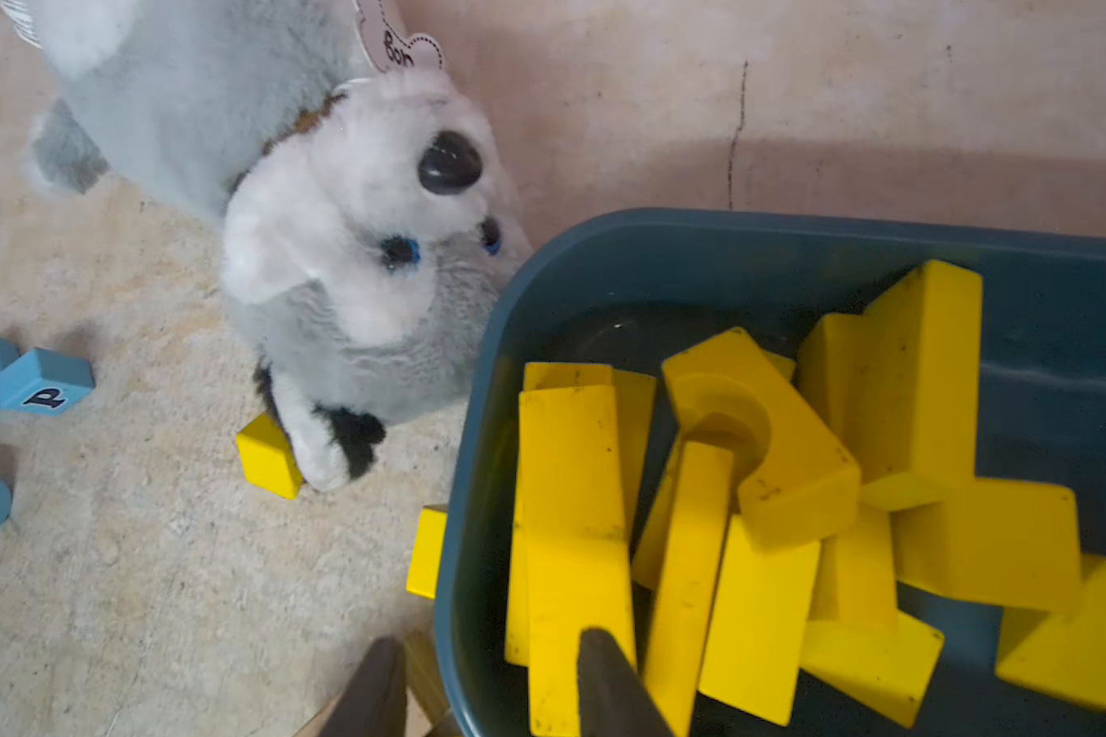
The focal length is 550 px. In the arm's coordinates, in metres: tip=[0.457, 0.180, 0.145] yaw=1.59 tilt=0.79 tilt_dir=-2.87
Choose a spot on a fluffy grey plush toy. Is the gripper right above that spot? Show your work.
Fluffy grey plush toy: pixel (254, 93)
Going straight down, the gripper lands at: (545, 629)
Error right in the picture ≈ -0.088 m
Error up in the picture ≈ 0.156 m
Picture right, in the arm's axes = (cos(yaw), sin(yaw)) = (cos(1.59), sin(1.59)) = (-0.019, 1.000)
Picture up, in the arm's axes = (-sin(yaw), cos(yaw)) = (-1.000, -0.019)
Move = error right * picture right + error up * picture up = -0.088 * (-0.019, 1.000) + 0.156 * (-1.000, -0.019) = (-0.154, -0.091) m
Target = tip + move = (0.457, 0.180) + (-0.154, -0.091) = (0.303, 0.089) m
Distance to move = sqrt((-0.154)^2 + (-0.091)^2) = 0.179 m
Lined up (within 0.02 m)? 0.179 >= 0.02, so no
